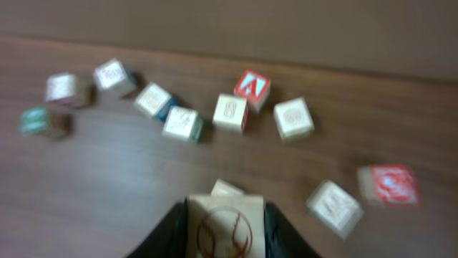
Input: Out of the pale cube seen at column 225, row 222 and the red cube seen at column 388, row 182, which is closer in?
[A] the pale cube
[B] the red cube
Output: [A] the pale cube
